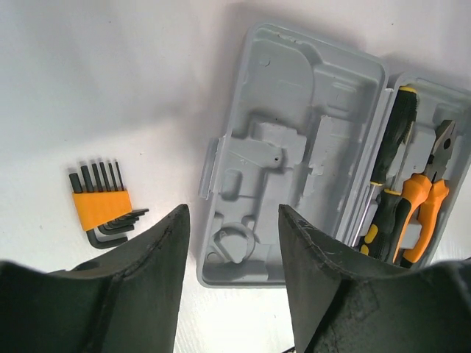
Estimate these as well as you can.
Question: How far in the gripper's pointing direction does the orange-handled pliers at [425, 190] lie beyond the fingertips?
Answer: 7.8 cm

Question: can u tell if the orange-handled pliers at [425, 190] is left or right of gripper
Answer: right

